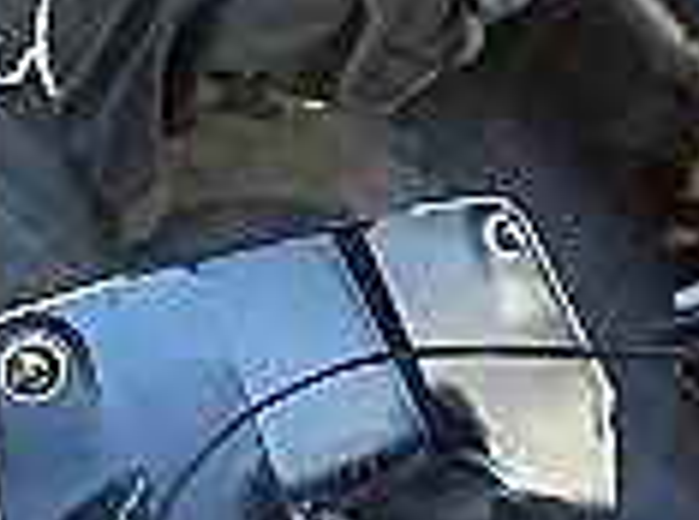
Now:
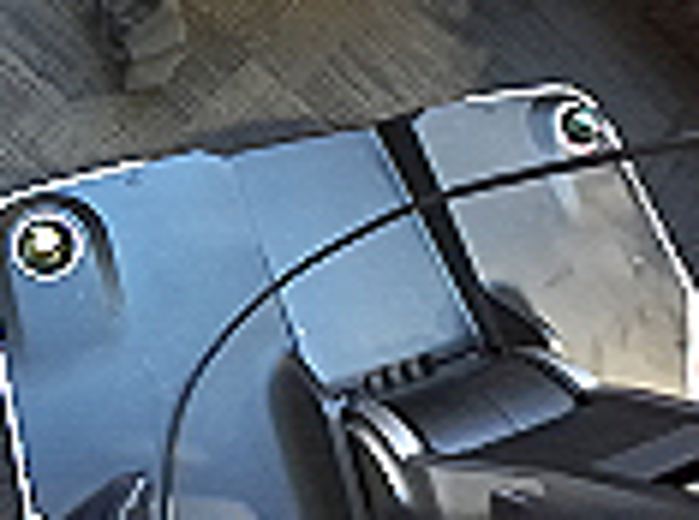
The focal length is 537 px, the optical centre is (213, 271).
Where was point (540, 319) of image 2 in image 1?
[478, 420]
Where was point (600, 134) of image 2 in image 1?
[527, 243]
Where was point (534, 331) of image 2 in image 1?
[473, 433]
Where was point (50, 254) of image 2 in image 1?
[37, 379]
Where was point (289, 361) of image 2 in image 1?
[260, 471]
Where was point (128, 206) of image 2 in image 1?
[110, 325]
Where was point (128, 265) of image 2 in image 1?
[109, 380]
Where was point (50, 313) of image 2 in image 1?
[36, 434]
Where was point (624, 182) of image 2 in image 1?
[546, 286]
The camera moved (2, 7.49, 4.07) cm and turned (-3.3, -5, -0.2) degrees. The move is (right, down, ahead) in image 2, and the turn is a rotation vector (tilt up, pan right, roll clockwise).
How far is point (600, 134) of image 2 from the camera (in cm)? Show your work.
Match in image 1: (527, 243)
Lens distortion: small
Corrected for the turn = (527, 243) rotated by (3.3, 5, 0.2) degrees = (595, 211)
Shift in y = 211 - 134 = 77 px
Pixels from centre = 211 - 271 = -60 px
Depth = (focal length * move down - pixels from centre * move ahead) / shift = (537 * 7.49 - (-60) * 4.07) / 77 = (4022.13 - (-244.2)) / 77 = 4266.33 / 77 = 55.4 cm
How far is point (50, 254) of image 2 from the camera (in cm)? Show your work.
Match in image 1: (37, 379)
Lens distortion: small
Corrected for the turn = (37, 379) rotated by (3.3, 5, 0.2) degrees = (89, 344)
Shift in y = 344 - 254 = 90 px
Pixels from centre = 344 - 271 = 73 px
Depth = (focal length * move down - pixels from centre * move ahead) / shift = (537 * 7.49 - 73 * 4.07) / 90 = (4022.13 - 297.11) / 90 = 3725.02 / 90 = 41.4 cm
